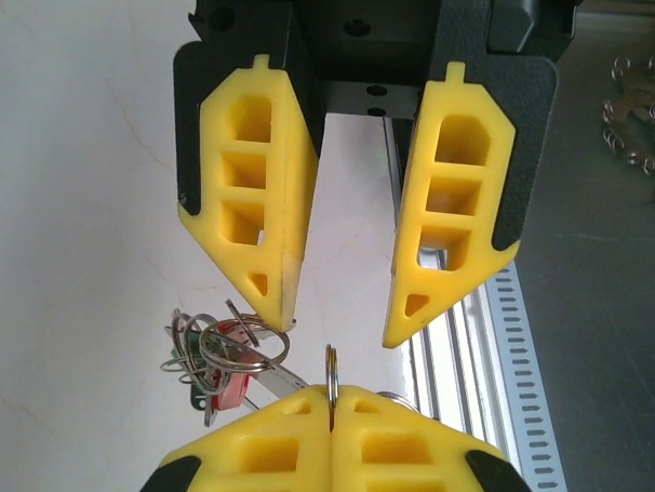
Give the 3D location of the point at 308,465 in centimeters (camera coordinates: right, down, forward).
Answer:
(-0.3, 3.3, 6.2)

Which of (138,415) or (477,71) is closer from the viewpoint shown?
(477,71)

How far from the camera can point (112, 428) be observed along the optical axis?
0.363 metres

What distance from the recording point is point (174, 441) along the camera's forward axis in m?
0.364

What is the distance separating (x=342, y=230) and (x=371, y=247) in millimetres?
36

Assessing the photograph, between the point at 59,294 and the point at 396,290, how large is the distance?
0.415 metres

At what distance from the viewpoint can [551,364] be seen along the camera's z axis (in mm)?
429

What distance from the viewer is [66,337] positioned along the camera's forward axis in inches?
15.39

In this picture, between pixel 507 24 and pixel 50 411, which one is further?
pixel 50 411

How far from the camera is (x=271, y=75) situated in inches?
3.69

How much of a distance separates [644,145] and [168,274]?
2.020ft

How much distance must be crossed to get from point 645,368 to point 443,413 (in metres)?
0.227

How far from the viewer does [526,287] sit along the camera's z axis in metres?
0.462

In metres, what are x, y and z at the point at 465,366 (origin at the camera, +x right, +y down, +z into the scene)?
(0.136, 0.118, 0.417)

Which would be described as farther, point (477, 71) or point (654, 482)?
point (654, 482)

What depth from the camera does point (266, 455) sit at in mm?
73

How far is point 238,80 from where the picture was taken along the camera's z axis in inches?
3.72

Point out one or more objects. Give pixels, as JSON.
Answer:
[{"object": "red tag", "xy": [235, 393]}]
